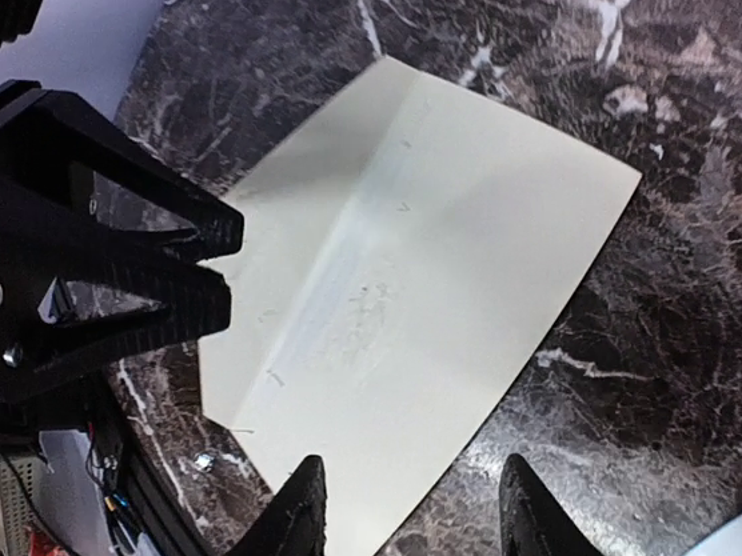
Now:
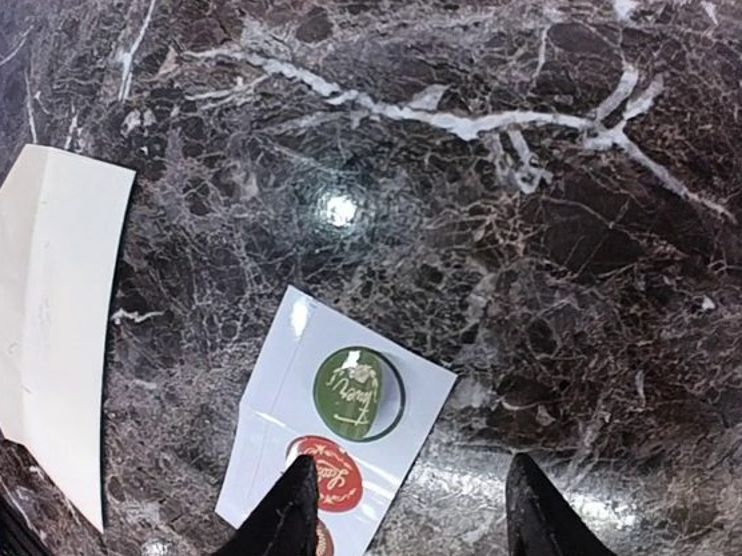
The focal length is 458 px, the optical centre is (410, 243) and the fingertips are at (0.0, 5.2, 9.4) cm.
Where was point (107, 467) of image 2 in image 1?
[413, 521]
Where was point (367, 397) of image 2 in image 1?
out of view
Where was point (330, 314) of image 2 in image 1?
out of view
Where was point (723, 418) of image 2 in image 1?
out of view
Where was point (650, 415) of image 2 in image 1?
out of view
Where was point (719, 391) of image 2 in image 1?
out of view
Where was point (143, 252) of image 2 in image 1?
[634, 290]
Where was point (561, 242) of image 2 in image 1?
out of view
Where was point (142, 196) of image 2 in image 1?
[646, 213]
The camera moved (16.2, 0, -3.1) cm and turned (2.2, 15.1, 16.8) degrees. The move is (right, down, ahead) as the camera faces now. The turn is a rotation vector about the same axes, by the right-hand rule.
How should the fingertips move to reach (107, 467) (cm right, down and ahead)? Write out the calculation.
Same point in image 1: (413, 521)
Lens distortion: too large to triangulate
Estimated depth ≈ 19.6 cm
Right of the camera ≈ -17.0 cm
Down from the camera ≈ 12.5 cm
Offset = (right, down, depth) − fingertips = (-17.0, 12.5, 19.6) − (0.0, 5.2, 9.4) = (-17.0, 7.3, 10.2) cm
Between the fingers? no
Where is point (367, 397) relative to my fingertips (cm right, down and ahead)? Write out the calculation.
Same point in image 1: out of view, so can't triangulate
Estimated depth ≈ 14.4 cm
Right of the camera ≈ -1.4 cm
Down from the camera ≈ 5.0 cm
Offset = (right, down, depth) − fingertips = (-1.4, 5.0, 14.4) − (0.0, 5.2, 9.4) = (-1.4, -0.2, 5.0) cm
Between the fingers? no
